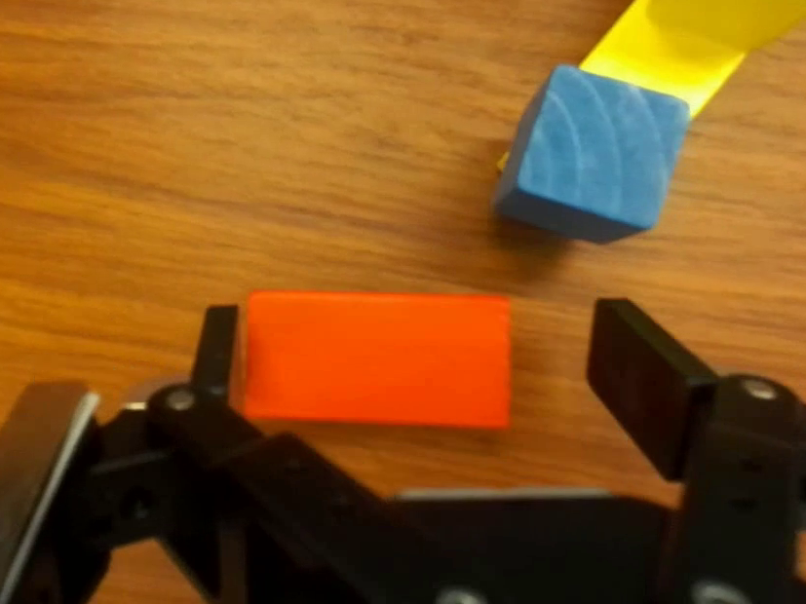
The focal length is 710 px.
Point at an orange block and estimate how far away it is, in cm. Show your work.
Position in the image: (376, 358)
Edges: (369, 423), (374, 293)
Size in the image = sqrt((374 - 369)**2 + (423 - 293)**2) = 130 px
Real size ~ 3.0 cm
Distance = focal length * real size / size in the image = 710 * 3.0 / 130 = 16.4 cm
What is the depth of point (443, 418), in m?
0.164
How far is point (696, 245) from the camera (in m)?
0.187
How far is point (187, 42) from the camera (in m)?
0.207
